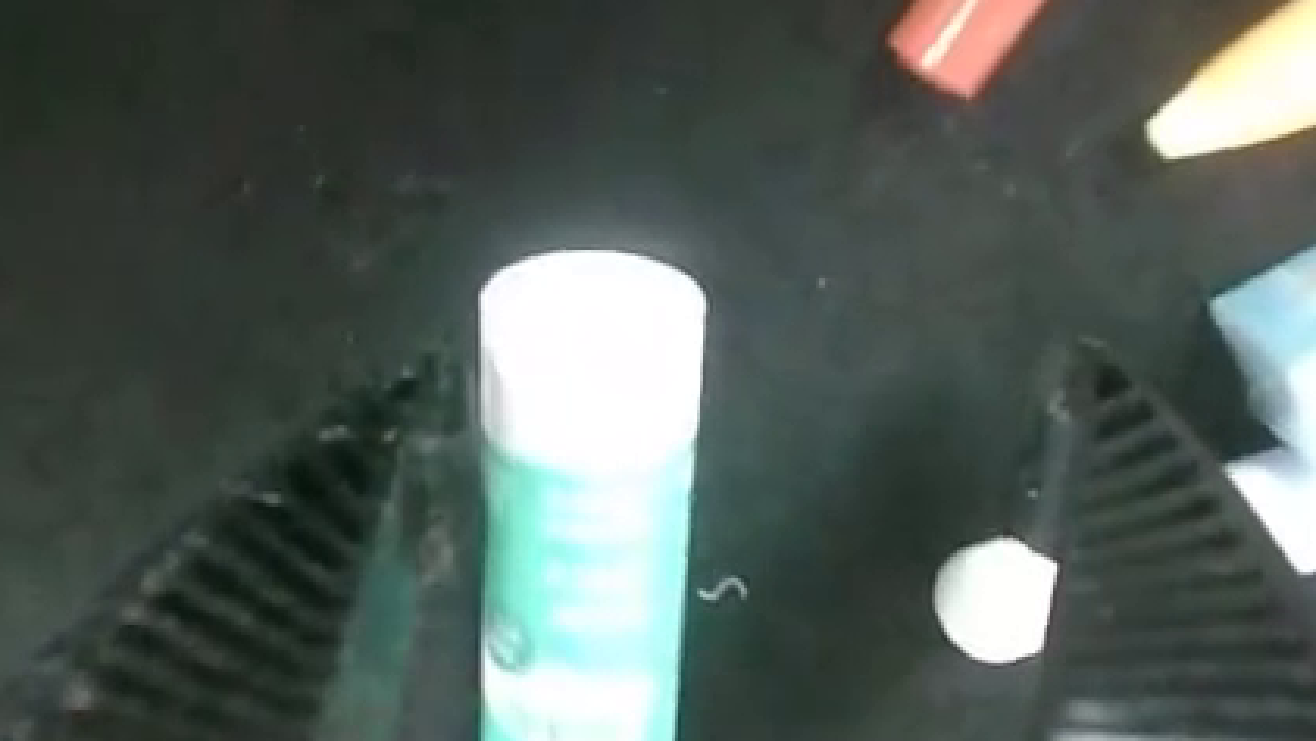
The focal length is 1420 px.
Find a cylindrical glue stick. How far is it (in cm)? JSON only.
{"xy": [592, 332], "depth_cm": 11.4}
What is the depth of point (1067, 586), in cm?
9.5
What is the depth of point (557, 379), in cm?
11.5
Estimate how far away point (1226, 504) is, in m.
0.101
